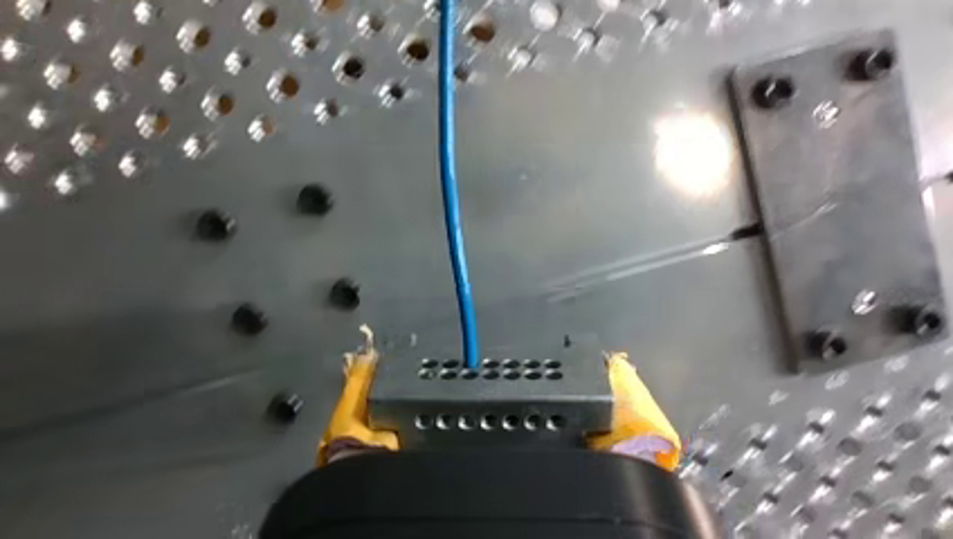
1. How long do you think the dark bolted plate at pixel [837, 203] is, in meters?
It comes to about 0.10 m.
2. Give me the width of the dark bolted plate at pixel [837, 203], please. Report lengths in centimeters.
5 cm or so.
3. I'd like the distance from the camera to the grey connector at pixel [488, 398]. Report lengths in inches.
The camera is 4 in from the grey connector at pixel [488, 398].
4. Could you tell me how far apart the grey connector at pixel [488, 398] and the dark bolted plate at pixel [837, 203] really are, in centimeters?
Close to 15 cm.
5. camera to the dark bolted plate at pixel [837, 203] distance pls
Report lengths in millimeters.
Around 207 mm.
